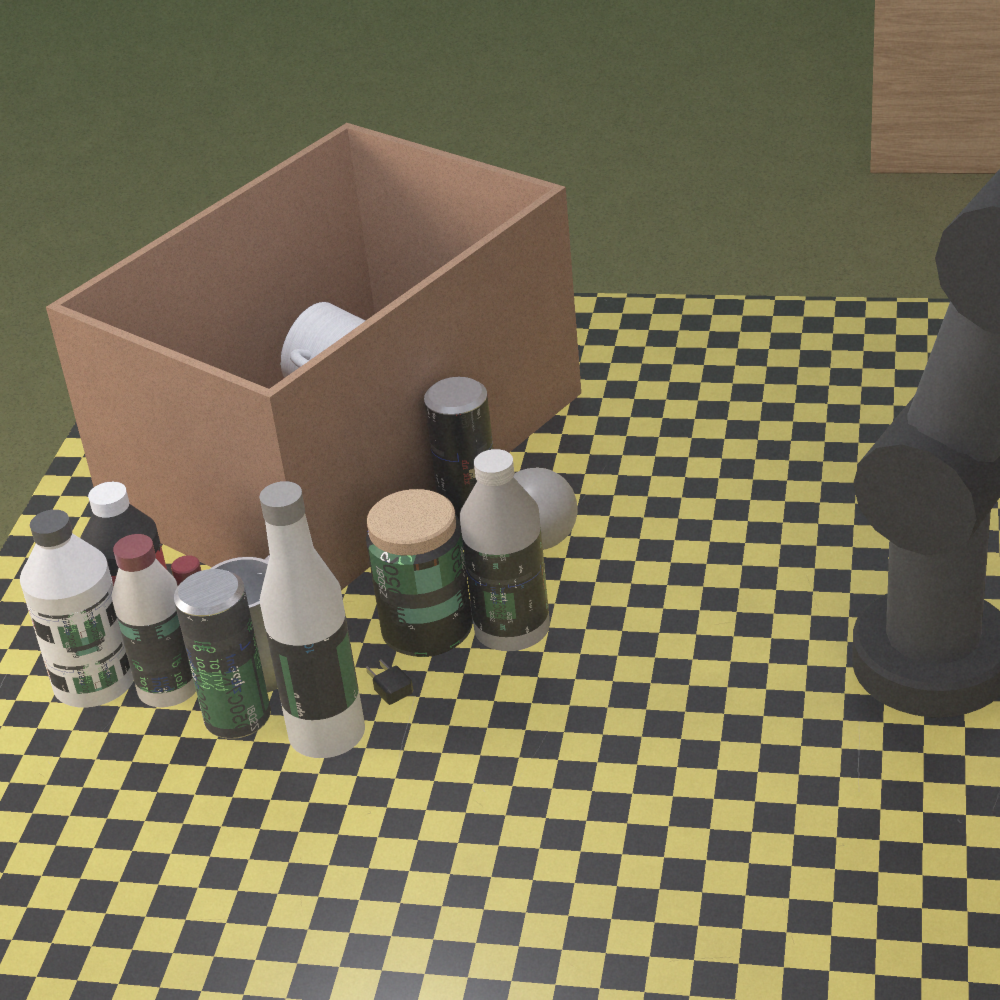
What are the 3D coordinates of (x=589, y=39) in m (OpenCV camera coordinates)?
(0.181, -0.932, 4.020)

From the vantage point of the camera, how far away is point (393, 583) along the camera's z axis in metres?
1.551

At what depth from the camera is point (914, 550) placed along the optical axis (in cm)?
141.4

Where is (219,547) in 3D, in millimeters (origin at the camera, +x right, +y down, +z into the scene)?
(-239, 40, 1691)

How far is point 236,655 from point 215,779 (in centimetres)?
9.9

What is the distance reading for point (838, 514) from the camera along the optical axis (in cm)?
169.9

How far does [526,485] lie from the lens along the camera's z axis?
1657mm

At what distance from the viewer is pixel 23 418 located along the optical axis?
10.150 feet

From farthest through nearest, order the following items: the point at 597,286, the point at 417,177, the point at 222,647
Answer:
the point at 597,286
the point at 417,177
the point at 222,647

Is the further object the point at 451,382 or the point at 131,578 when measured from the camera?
the point at 451,382

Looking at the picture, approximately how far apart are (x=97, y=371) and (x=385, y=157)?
373 mm

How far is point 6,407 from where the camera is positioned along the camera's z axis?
312.3cm

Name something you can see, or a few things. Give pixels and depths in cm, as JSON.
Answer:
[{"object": "bottle", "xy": [150, 624], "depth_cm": 152.8}]

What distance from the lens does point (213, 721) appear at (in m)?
1.532

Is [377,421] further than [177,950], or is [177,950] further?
[377,421]

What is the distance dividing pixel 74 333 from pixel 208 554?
0.720 ft

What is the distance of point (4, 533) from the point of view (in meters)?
2.859

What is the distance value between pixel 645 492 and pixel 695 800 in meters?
0.375
